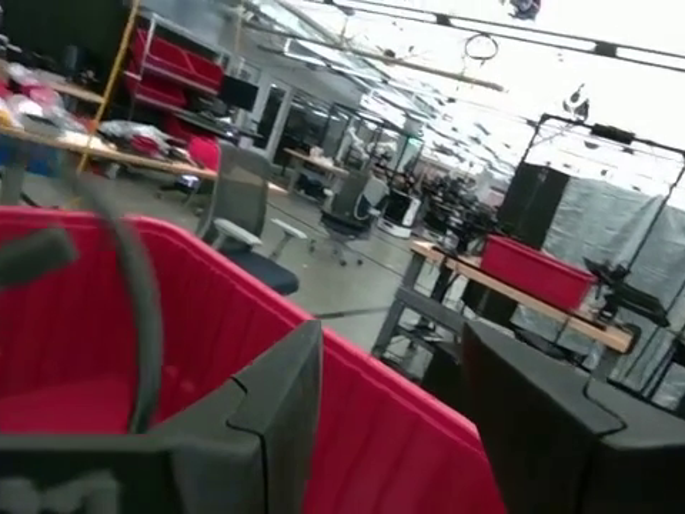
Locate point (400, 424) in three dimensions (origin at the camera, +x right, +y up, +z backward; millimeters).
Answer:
(46, -134, -368)

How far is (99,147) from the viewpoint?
83.63 inches

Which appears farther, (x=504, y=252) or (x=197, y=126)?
(x=197, y=126)

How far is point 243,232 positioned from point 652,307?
215.5cm

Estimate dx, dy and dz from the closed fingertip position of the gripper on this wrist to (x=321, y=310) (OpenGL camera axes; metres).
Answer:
(-0.156, -0.358, -3.148)

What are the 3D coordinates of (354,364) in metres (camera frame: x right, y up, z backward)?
(0.011, -0.093, -0.398)

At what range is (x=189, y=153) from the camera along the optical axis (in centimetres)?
275.9

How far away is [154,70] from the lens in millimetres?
4409

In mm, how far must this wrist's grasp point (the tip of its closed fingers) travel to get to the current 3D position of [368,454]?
309

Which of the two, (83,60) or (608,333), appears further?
(83,60)

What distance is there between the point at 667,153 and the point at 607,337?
4.236 ft

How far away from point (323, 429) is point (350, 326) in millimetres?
2817

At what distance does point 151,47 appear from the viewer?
4.405 m

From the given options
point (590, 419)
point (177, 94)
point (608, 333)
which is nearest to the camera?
point (590, 419)

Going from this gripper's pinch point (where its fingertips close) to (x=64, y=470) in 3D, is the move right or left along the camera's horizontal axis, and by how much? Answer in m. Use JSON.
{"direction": "left", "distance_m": 0.033}

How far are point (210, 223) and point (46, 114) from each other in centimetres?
87.7

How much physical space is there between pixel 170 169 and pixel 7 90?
780 mm

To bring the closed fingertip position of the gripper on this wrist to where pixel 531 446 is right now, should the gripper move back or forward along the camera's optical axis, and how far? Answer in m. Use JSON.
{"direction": "back", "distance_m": 0.036}

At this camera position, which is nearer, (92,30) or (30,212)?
(30,212)

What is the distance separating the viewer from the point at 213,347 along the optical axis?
0.475 metres

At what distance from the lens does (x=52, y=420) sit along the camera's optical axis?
1.480ft

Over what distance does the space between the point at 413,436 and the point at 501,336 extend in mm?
297

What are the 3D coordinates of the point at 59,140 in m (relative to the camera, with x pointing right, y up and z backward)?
(-1.217, 0.500, -1.977)

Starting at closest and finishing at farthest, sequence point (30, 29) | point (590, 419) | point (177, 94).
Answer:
point (590, 419) < point (30, 29) < point (177, 94)

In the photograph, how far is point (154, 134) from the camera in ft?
8.217

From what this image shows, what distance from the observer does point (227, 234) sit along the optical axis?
7.064ft

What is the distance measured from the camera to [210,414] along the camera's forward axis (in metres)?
0.062
